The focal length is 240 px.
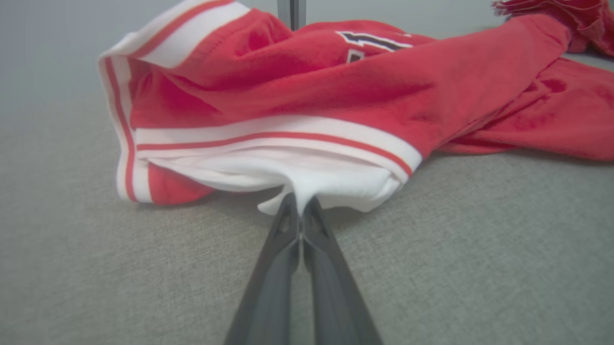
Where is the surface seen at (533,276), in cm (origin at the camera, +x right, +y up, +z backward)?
(11.2, -5.1, -11.6)

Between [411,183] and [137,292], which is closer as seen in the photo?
[137,292]

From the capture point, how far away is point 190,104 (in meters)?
0.128

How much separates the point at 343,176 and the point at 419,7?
775 mm

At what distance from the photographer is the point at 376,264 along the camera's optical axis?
0.385 ft

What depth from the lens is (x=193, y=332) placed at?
0.098 m

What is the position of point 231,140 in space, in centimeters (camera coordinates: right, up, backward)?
(-3.9, 1.7, -12.8)

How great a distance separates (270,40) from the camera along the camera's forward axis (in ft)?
0.374

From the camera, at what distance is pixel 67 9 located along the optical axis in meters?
0.407

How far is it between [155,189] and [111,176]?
58 millimetres

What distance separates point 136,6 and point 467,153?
58.9 cm

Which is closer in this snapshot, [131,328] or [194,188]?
[131,328]

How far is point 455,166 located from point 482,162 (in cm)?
2.0

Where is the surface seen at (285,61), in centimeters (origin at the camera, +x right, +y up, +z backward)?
(-0.9, 4.6, -10.3)

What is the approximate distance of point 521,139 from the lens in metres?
0.158

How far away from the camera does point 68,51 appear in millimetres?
446

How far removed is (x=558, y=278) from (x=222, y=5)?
0.202 metres

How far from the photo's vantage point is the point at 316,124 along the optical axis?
0.116m

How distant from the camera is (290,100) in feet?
0.370

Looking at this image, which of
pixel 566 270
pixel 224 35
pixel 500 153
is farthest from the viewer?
pixel 500 153

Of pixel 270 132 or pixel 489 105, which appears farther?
pixel 489 105

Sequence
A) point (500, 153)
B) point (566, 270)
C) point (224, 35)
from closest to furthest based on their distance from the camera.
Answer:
point (224, 35)
point (566, 270)
point (500, 153)

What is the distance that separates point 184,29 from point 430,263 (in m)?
0.148
